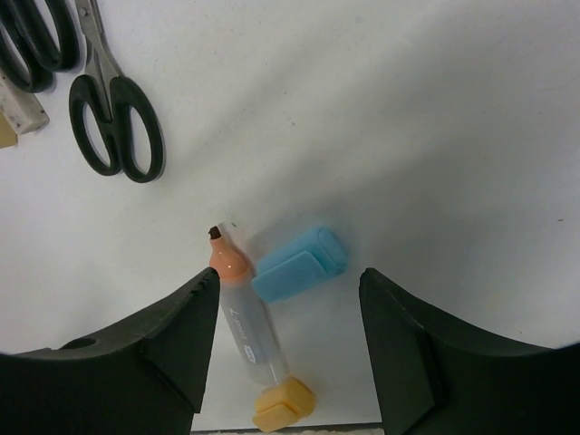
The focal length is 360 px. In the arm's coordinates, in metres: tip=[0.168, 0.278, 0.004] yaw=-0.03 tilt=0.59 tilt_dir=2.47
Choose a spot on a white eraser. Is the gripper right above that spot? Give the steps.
White eraser: pixel (21, 108)
Going straight down, the gripper lands at: (293, 271)
Offset right in the picture ≈ -0.168 m
Offset up in the picture ≈ 0.053 m
Picture right, in the arm's axes = (cos(yaw), sin(yaw)) = (cos(-0.03), sin(-0.03)) = (1.000, -0.030)
Picture up, in the arm's axes = (-sin(yaw), cos(yaw)) = (0.030, 1.000)
Move = offset right * picture right + offset up * picture up = -0.168 * (1.000, -0.030) + 0.053 * (0.030, 1.000) = (-0.166, 0.058) m
Goal = tip + move = (0.168, 0.278) + (-0.166, 0.058) = (0.002, 0.336) m
Length of the move = sqrt((-0.166)^2 + 0.058^2) = 0.176 m
Lined up (within 0.02 m)? 0.176 >= 0.02, so no
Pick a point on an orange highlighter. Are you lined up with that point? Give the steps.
Orange highlighter: pixel (286, 401)
Going straight down, the gripper lands at: (293, 271)
Offset right in the picture ≈ -0.006 m
Offset up in the picture ≈ -0.096 m
Picture right, in the arm's axes = (cos(yaw), sin(yaw)) = (cos(-0.03), sin(-0.03)) = (1.000, -0.030)
Picture up, in the arm's axes = (-sin(yaw), cos(yaw)) = (0.030, 1.000)
Move = offset right * picture right + offset up * picture up = -0.006 * (1.000, -0.030) + (-0.096) * (0.030, 1.000) = (-0.009, -0.096) m
Goal = tip + move = (0.168, 0.278) + (-0.009, -0.096) = (0.159, 0.182) m
Length of the move = sqrt((-0.009)^2 + (-0.096)^2) = 0.096 m
Lined up (within 0.02 m)? 0.096 >= 0.02, so no
